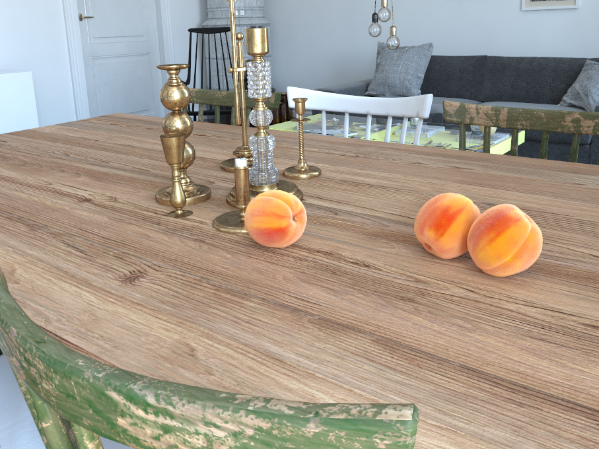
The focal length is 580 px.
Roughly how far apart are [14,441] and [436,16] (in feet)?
16.3

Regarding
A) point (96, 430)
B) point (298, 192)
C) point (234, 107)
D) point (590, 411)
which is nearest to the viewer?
point (96, 430)

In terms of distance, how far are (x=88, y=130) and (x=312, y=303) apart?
1.38 meters

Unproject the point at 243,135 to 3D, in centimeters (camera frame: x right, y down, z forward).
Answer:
(-12, -20, 127)

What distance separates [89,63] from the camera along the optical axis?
17.2ft

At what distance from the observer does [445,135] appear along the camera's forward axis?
32.9 ft

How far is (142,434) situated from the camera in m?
0.38

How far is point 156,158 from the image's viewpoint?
4.61ft

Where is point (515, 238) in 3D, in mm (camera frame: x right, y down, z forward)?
(251, 16, 680)

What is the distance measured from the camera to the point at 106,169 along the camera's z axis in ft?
4.33

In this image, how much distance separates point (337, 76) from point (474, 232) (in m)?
5.38

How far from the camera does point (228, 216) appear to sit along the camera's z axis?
95 centimetres

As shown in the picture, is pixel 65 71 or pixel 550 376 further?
pixel 65 71

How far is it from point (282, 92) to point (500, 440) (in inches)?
242

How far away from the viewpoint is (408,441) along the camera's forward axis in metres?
0.31

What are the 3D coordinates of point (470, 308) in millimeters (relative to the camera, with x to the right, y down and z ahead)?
(187, 91, 648)

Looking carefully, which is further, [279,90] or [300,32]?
[279,90]

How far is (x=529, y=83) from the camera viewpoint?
14.2 feet

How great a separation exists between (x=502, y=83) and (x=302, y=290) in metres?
4.24

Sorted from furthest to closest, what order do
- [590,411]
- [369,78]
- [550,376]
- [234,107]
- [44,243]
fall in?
[369,78] > [234,107] > [44,243] > [550,376] > [590,411]

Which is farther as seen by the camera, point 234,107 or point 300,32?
point 300,32

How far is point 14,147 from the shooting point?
1596 mm

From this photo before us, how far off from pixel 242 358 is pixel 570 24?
4739mm
